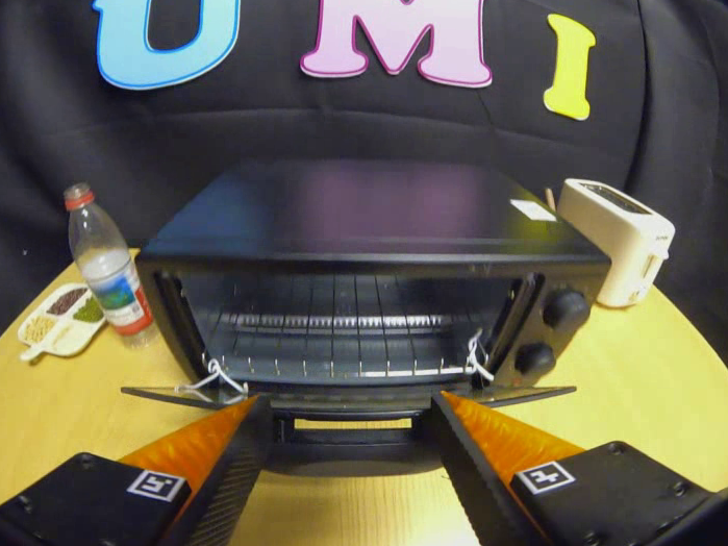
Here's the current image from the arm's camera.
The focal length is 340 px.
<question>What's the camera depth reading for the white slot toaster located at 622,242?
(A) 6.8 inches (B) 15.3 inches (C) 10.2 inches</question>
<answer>(B) 15.3 inches</answer>
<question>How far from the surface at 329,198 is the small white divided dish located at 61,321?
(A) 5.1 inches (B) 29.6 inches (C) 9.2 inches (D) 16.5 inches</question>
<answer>(D) 16.5 inches</answer>
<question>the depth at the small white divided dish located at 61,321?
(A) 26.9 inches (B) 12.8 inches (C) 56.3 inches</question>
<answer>(B) 12.8 inches</answer>
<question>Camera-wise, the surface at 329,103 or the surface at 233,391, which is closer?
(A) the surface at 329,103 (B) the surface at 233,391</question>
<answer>(B) the surface at 233,391</answer>
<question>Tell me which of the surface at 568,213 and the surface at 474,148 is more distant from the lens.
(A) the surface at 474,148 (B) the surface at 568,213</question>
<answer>(A) the surface at 474,148</answer>
